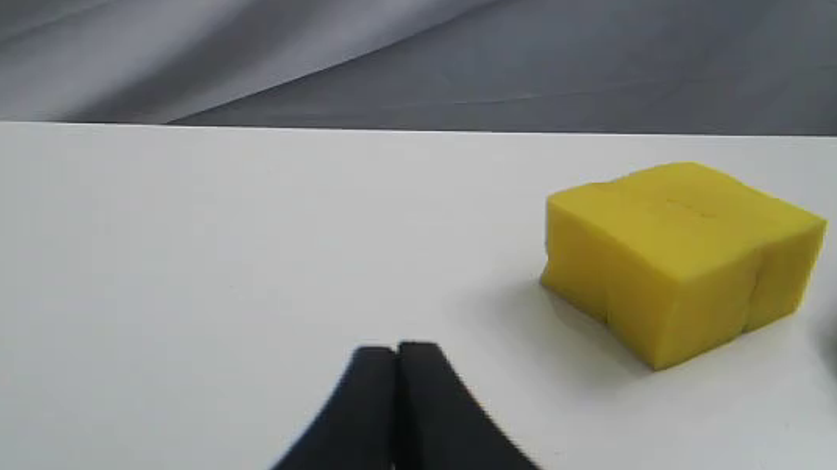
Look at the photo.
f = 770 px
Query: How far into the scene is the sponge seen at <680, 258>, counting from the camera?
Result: Close to 0.393 m.
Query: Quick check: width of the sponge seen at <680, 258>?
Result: 0.152 m or so.
